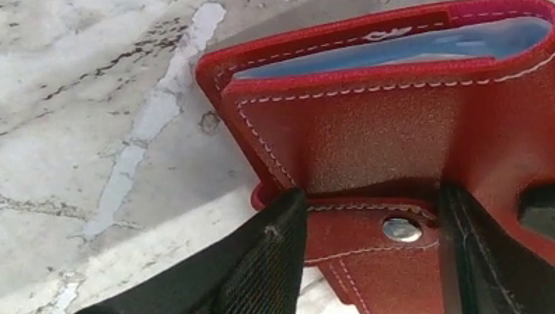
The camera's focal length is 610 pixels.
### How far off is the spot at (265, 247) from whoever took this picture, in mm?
About 107 mm.

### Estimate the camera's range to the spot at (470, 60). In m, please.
That's 0.107 m.

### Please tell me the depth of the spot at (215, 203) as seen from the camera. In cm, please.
That's 16.3 cm.

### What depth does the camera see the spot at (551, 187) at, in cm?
Looks like 12.9 cm.

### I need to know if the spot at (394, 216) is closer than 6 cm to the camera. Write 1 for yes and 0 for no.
0

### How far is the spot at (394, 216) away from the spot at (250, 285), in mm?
It's about 61 mm.

